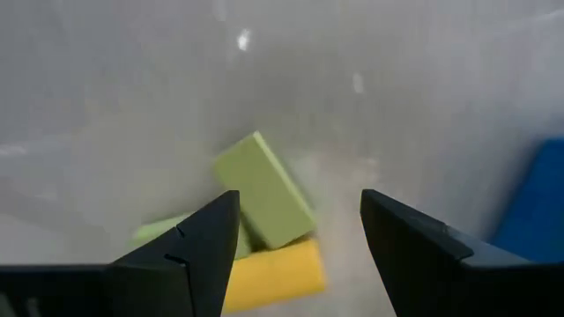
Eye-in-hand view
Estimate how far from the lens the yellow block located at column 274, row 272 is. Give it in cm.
Looks like 16.2 centimeters.
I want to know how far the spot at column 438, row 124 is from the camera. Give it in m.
I'd say 0.154 meters.
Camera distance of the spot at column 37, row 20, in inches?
5.9 inches, roughly.
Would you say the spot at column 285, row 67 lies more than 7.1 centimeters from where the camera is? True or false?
True.
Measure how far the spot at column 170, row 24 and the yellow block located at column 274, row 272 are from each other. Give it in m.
About 0.145 meters.
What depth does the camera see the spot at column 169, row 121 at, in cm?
Maybe 16.1 centimeters.
